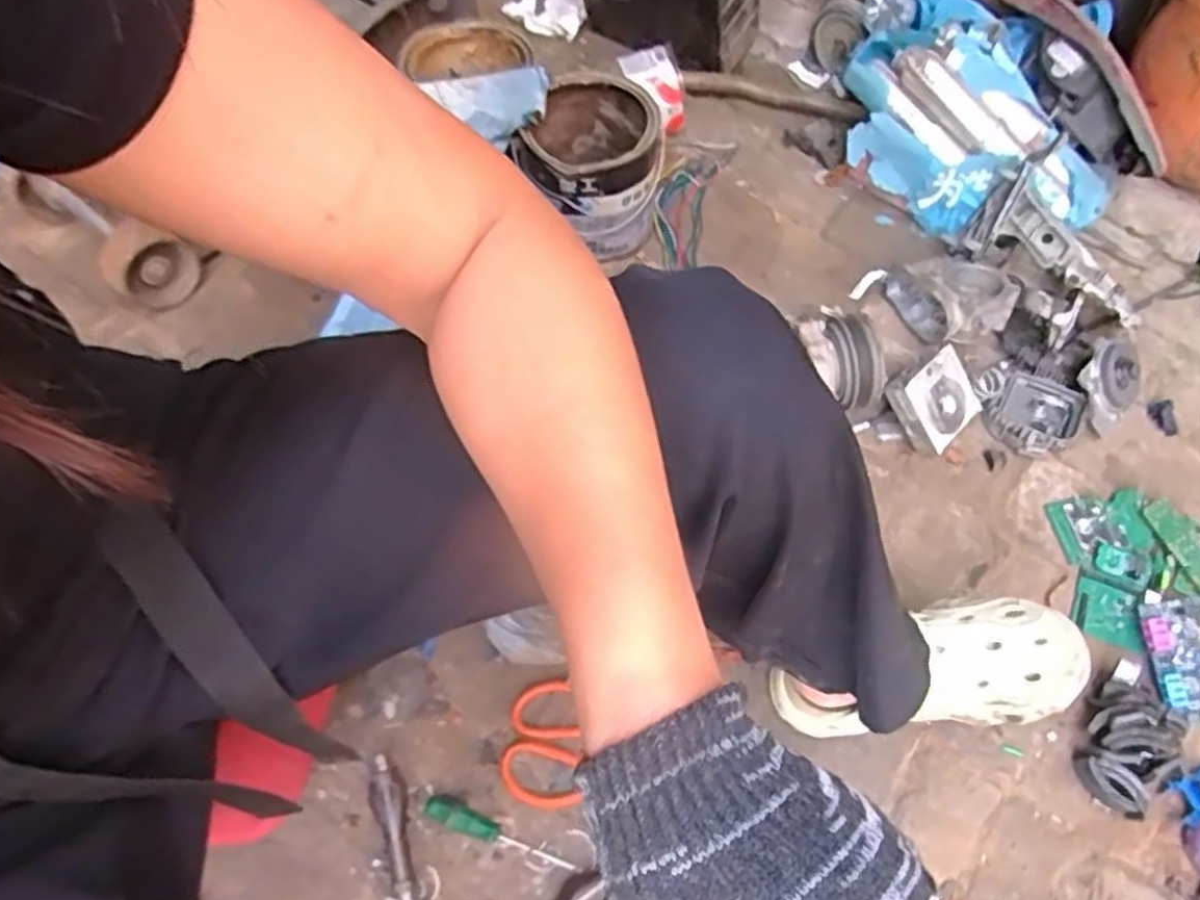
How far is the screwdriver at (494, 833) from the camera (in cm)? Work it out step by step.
Edge pixels: (426, 796), (571, 873)
True size across the line of sight ≈ 14.5 cm
Size in pixels = sqrt((571 - 426)^2 + (873 - 796)^2) = 164 px
Focal length ≈ 780 px
Distance = focal length * true size / size in pixels = 780 * 14.5 / 164 = 69.0 cm
